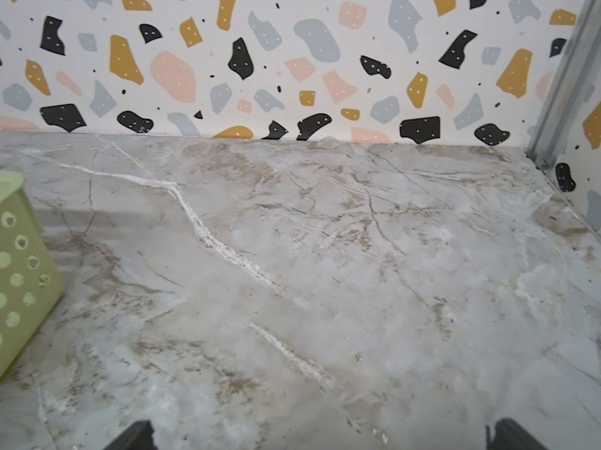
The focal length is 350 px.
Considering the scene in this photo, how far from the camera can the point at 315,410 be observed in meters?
0.189

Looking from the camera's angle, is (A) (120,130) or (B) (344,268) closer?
(B) (344,268)

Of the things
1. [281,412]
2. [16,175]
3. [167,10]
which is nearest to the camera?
[281,412]

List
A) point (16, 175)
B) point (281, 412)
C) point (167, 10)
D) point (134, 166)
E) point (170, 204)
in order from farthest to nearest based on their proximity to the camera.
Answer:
point (167, 10) > point (134, 166) > point (170, 204) > point (16, 175) > point (281, 412)

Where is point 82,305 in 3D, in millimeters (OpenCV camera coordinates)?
(-151, 54, 251)

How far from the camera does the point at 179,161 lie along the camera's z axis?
0.409m

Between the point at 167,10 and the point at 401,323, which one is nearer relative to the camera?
the point at 401,323

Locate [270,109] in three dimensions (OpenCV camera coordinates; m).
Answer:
(-0.039, -0.145, 0.478)

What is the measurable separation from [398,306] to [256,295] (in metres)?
0.103

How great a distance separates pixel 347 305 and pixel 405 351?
1.97 inches

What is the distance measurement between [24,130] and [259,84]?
0.307m

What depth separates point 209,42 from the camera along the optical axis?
17.37 inches

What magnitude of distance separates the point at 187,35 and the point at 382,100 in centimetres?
25.3

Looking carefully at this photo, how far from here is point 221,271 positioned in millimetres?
273

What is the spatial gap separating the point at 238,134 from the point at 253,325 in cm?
32.8

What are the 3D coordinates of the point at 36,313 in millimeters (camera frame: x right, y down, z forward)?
(-168, 54, 231)

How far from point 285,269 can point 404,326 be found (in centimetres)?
9.9

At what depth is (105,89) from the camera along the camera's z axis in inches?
19.09

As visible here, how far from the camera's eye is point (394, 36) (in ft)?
1.370

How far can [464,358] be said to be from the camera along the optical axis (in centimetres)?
20.9

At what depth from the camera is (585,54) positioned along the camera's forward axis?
385 mm

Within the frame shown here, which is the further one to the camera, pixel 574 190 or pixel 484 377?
pixel 574 190

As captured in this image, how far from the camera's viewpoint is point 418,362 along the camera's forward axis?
20.9 cm
